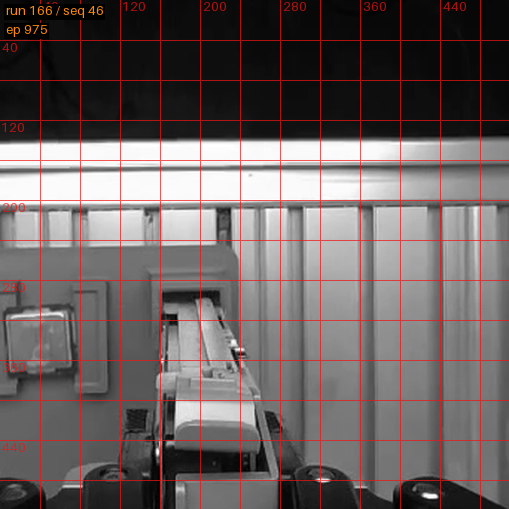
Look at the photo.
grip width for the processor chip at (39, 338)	3.6cm
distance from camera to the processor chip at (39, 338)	30.3cm
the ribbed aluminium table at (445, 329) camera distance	33.0cm
